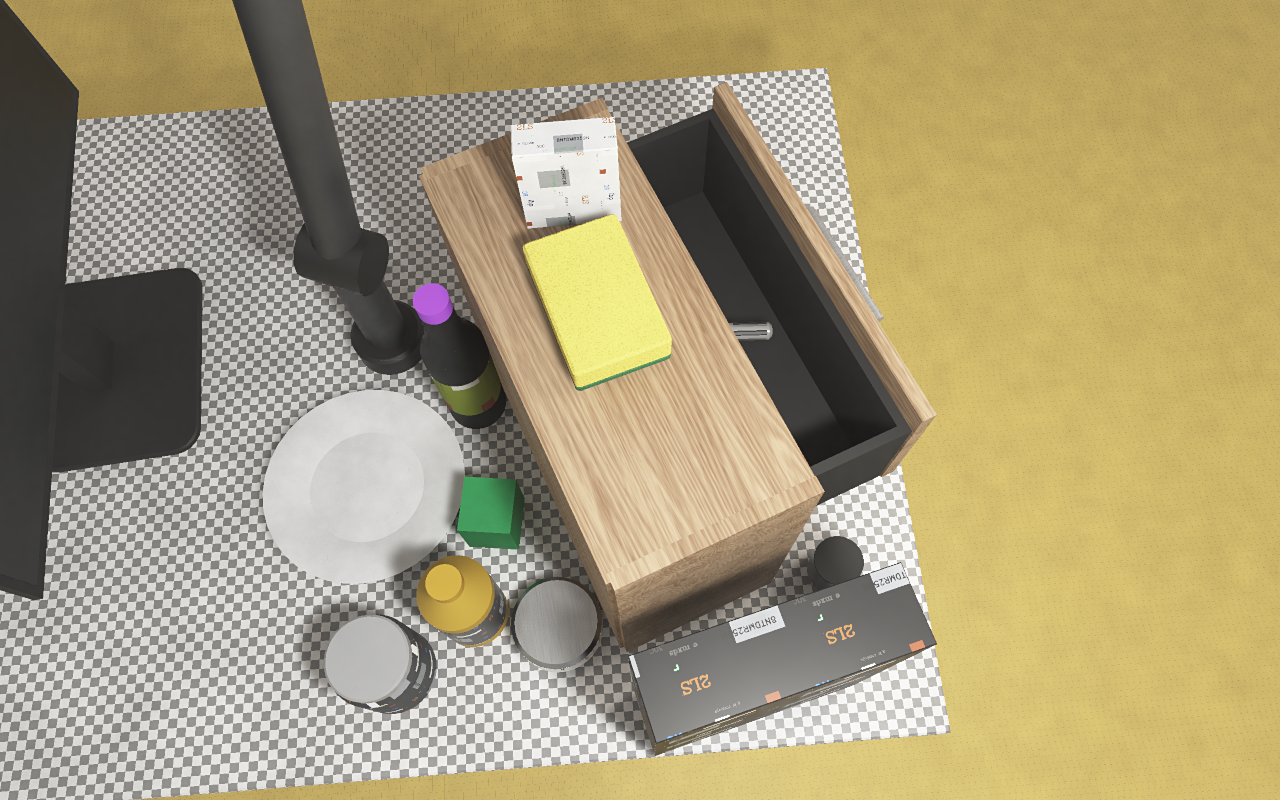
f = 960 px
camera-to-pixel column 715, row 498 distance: 64.3 cm
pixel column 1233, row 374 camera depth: 168.4 cm
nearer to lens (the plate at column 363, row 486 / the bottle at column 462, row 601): the bottle
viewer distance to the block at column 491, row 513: 89.6 cm
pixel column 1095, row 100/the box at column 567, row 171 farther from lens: pixel column 1095, row 100
